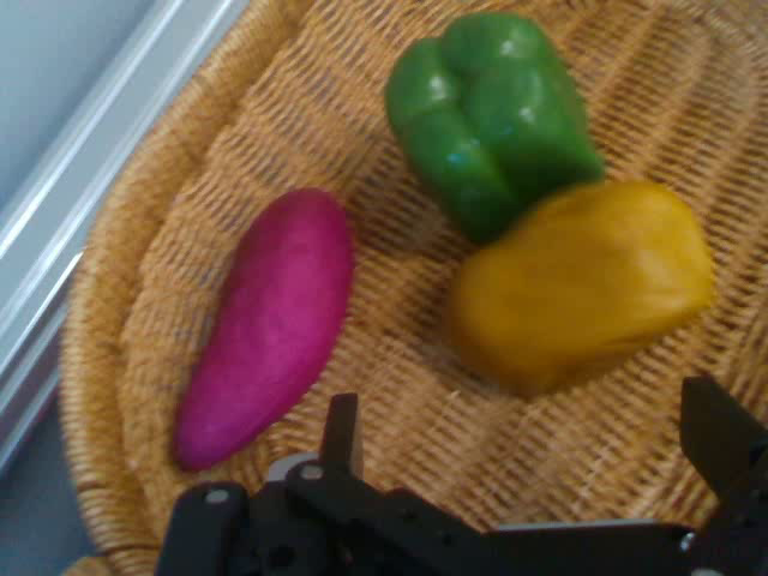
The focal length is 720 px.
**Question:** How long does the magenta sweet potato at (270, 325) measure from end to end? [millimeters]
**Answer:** Around 104 millimeters

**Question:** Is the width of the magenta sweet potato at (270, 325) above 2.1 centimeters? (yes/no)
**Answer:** Yes

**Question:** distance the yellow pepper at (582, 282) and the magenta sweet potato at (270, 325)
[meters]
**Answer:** Around 0.105 meters

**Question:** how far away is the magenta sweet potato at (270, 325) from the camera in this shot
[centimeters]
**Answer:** Around 25.0 centimeters

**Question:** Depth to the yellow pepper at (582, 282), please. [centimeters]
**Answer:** Around 23.2 centimeters

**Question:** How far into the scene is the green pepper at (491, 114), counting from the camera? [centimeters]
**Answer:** Around 23.3 centimeters

